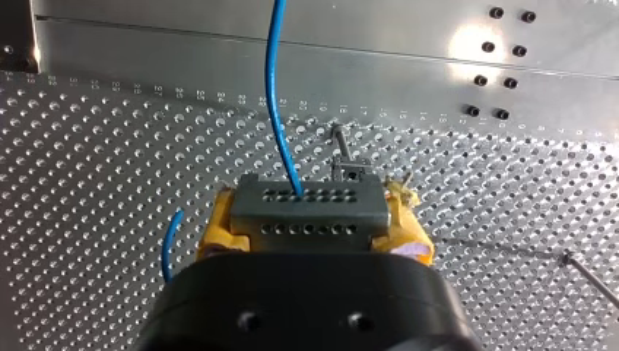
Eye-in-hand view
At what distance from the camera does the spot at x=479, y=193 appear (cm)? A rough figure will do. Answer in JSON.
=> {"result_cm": 47}
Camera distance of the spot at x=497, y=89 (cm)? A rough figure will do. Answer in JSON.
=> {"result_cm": 43}
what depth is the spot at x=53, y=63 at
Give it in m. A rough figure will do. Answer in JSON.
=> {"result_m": 0.41}
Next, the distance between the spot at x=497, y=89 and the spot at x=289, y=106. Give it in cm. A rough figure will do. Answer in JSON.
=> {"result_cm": 20}
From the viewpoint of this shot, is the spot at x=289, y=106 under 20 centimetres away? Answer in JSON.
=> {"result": false}
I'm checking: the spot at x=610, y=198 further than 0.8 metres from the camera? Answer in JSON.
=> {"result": false}
